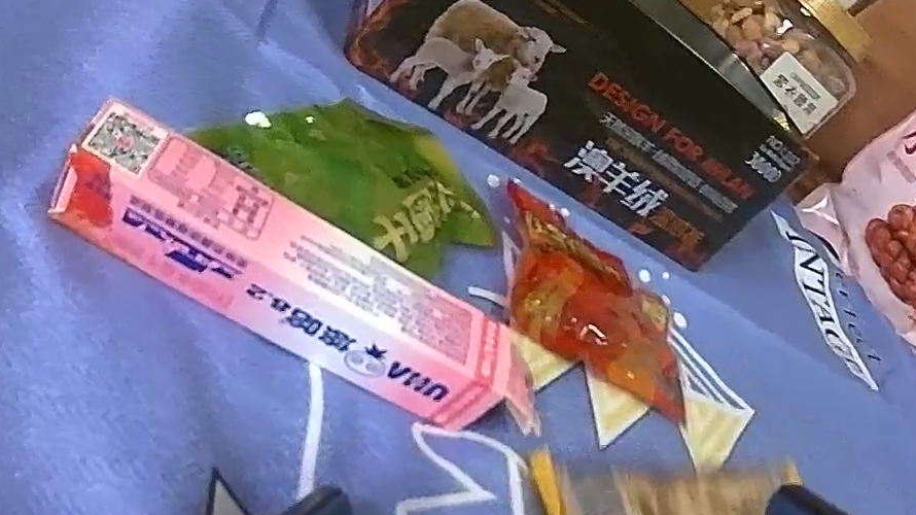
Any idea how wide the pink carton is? Close to 3 centimetres.
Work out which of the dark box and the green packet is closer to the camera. Closer: the green packet
